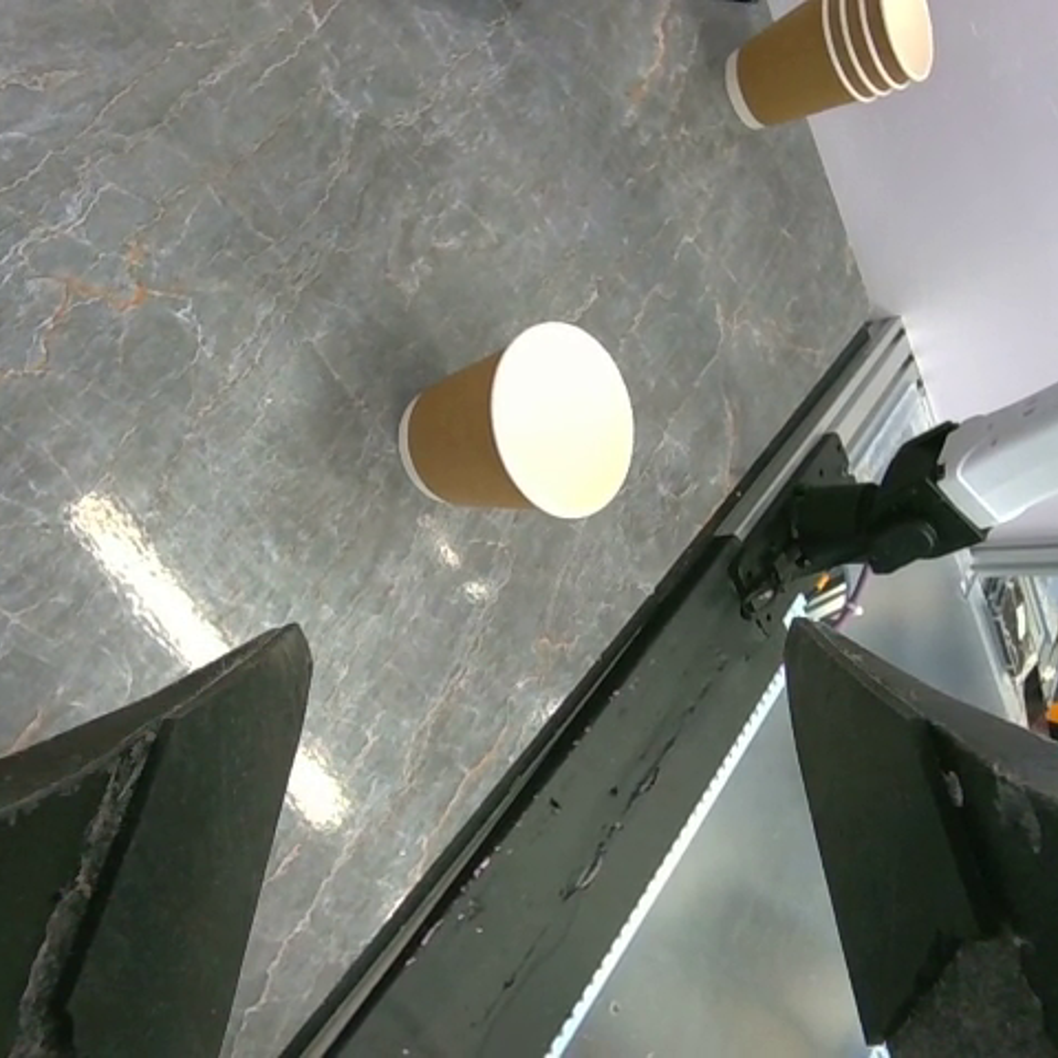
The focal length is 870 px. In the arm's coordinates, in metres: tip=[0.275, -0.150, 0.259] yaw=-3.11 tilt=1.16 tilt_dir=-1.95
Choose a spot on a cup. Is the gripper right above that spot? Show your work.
Cup: at (527, 428)
Going straight down, the gripper lands at: (111, 636)
Error right in the picture ~ 0.140 m
Error up in the picture ~ 0.089 m
Picture right, in the arm's axes = (cos(yaw), sin(yaw)) = (cos(-3.11), sin(-3.11)) = (-1.000, -0.032)
Picture up, in the arm's axes = (-sin(yaw), cos(yaw)) = (0.032, -1.000)
Move = error right * picture right + error up * picture up = 0.140 * (-1.000, -0.032) + 0.089 * (0.032, -1.000) = (-0.137, -0.093) m
Target = tip + move = (0.275, -0.150) + (-0.137, -0.093) = (0.138, -0.243) m
Length of the move = sqrt((-0.137)**2 + (-0.093)**2) = 0.166 m
Lined up (within 0.02 m)? 0.166 >= 0.02, so no
